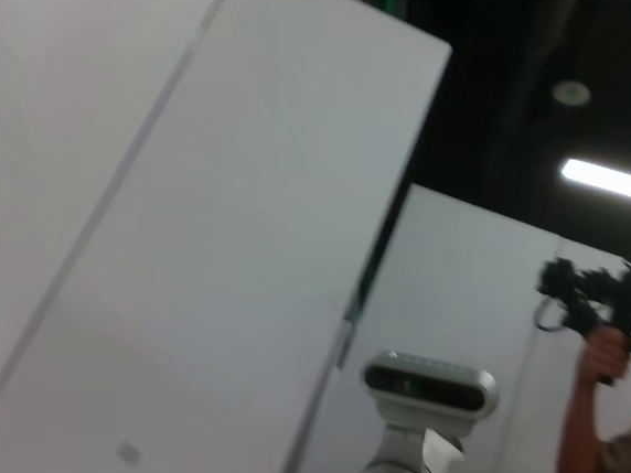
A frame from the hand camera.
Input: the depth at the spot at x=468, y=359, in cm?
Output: I'd estimate 170.7 centimeters.
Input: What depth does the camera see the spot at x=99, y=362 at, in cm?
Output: About 88.9 centimeters from the camera.
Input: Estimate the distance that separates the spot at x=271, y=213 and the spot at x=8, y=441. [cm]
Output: Straight line: 46.0 centimeters.
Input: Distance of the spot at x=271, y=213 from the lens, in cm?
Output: I'd say 101.4 centimeters.
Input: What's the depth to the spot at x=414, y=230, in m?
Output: Maybe 1.769 meters.
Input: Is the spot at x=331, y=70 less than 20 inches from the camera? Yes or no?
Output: No.
